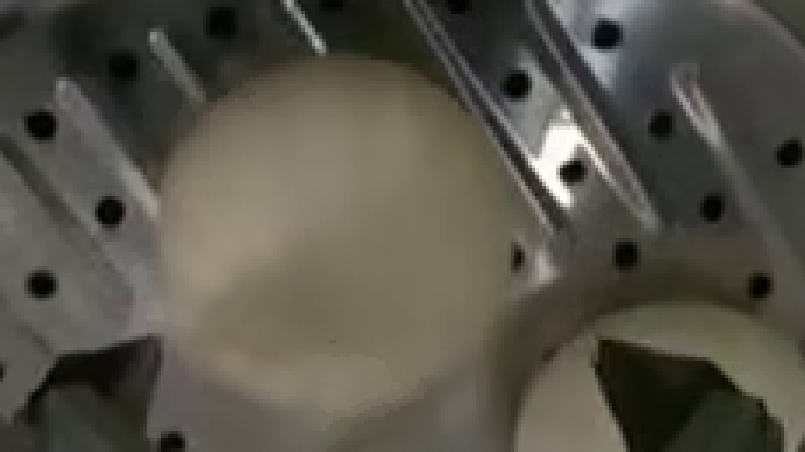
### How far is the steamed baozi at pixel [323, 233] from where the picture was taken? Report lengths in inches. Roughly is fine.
8 in, roughly.

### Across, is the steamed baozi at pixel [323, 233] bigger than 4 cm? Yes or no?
yes

